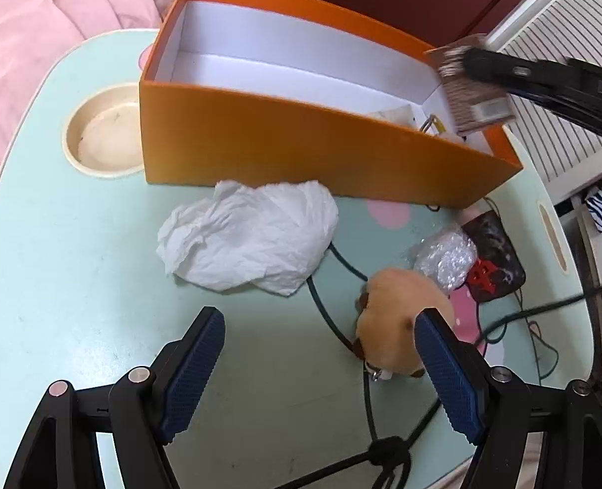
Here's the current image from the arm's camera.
1. Would you say the round recessed cup well at (103, 141) sits under 100 millimetres away from the camera?
Nope
2. For this photo, is the spot at (483, 247) or the spot at (316, 140) closer to the camera?
The spot at (316, 140)
3. Measure the round recessed cup well at (103, 141) to the spot at (454, 302), straight line. Give it in mm. A rough figure will do.
Around 255 millimetres
4. how far away is the spot at (454, 302) from the camera in this shot
Give it in mm. A rough figure will do.
Around 187 millimetres
